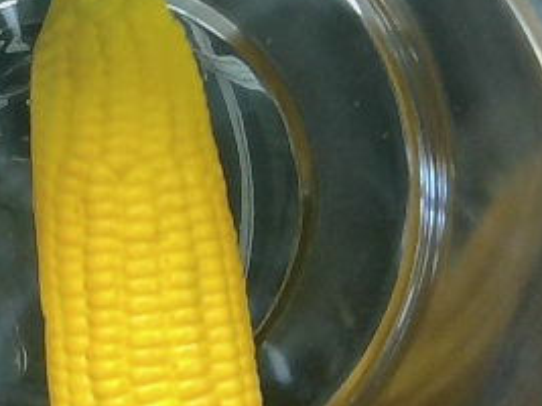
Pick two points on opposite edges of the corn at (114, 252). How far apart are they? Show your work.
True size ~ 4.4 cm
Opposite edges: (40, 260), (235, 241)
Apparent size = sqrt((235 - 40)**2 + (260 - 241)**2) = 196 px
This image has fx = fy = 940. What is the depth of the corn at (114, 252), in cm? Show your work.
Distance = focal length * true size / apparent size = 940 * 4.4 / 196 = 21.1 cm
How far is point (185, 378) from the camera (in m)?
0.20
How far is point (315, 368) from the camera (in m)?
0.27
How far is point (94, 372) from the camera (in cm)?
20.2
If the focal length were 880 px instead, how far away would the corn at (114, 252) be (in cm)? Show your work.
Distance = focal length * true size / apparent size = 880 * 4.4 / 196 = 19.8 cm
